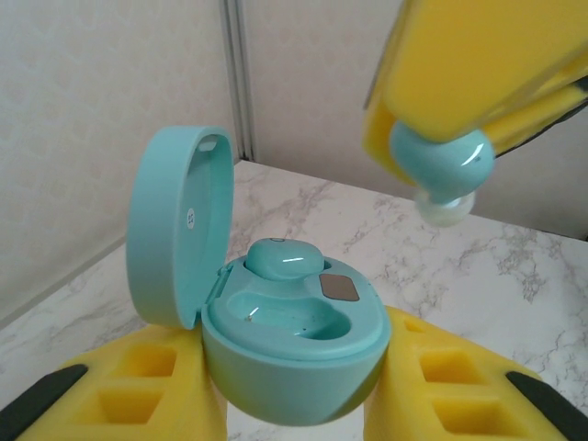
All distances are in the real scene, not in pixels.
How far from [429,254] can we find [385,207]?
0.463 ft

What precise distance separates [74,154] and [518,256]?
2.271 feet

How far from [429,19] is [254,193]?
67.6cm

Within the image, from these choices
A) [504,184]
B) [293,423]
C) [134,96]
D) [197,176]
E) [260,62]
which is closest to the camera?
[293,423]

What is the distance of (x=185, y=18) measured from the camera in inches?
25.14

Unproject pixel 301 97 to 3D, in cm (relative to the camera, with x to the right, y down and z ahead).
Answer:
(2.1, -26.2, 76.9)

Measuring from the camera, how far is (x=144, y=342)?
6.7 centimetres

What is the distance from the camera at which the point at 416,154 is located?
6.9 centimetres

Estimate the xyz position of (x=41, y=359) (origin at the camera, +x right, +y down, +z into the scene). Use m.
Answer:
(-0.302, 0.169, 0.427)

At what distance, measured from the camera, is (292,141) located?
33.06 inches

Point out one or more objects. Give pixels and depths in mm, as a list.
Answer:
- teal earbud (441, 161): 67 mm
- teal case (303, 341): 61 mm
- empty pocket (286, 317): 76 mm

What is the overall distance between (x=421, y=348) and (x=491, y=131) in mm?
53

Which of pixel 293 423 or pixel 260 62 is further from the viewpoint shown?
pixel 260 62

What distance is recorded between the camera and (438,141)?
0.066 m

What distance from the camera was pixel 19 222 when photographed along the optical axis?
0.485 metres

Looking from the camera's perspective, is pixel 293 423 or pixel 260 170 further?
pixel 260 170

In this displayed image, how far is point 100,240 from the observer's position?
2.002 ft

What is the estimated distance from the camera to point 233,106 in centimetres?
82.7
